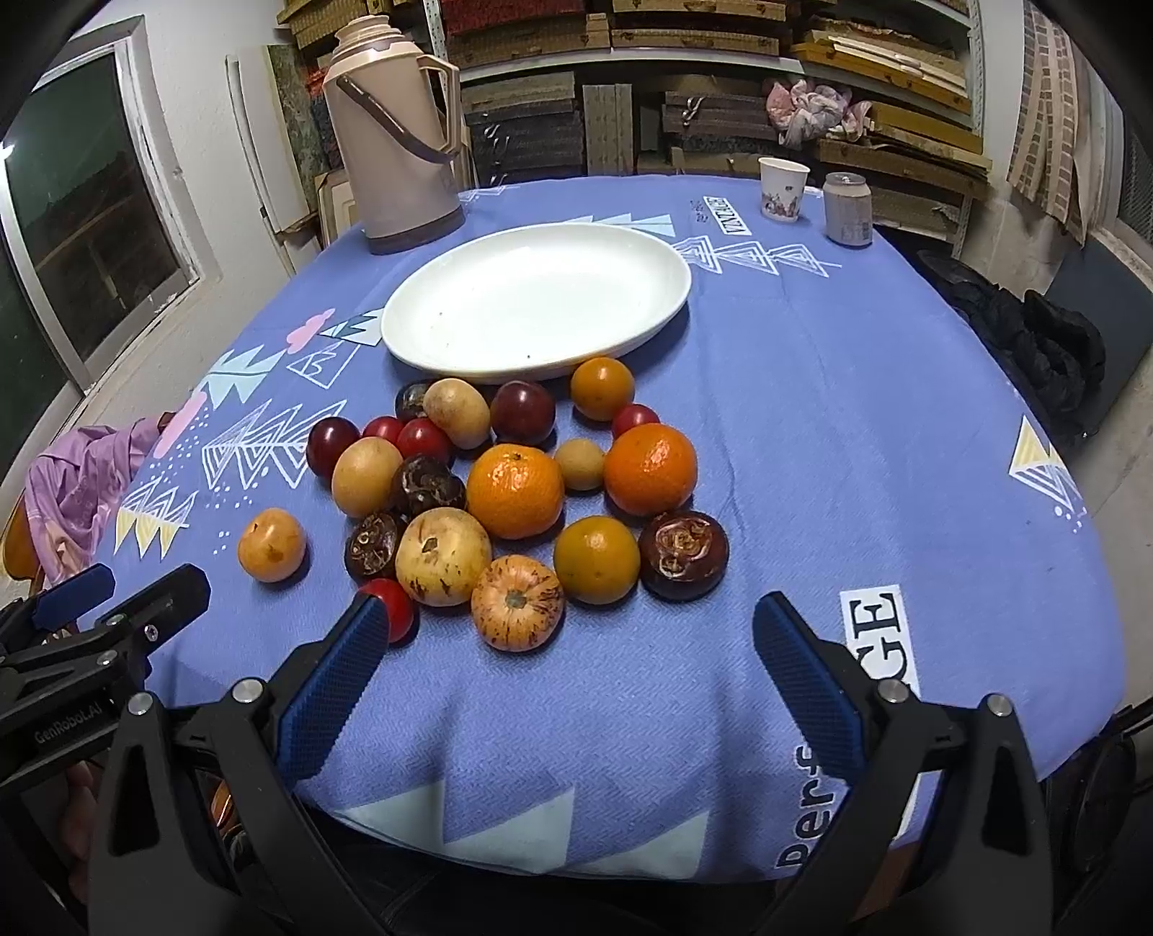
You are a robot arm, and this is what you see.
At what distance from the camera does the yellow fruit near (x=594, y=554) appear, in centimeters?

approx. 18 centimeters

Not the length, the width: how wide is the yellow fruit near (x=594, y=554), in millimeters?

approx. 35 millimeters

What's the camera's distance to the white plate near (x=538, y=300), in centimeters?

approx. 36 centimeters

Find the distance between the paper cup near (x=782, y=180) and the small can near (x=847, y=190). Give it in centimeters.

approx. 10 centimeters

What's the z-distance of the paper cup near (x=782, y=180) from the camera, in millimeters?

approx. 435 millimeters

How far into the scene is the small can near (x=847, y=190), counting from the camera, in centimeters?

approx. 37 centimeters

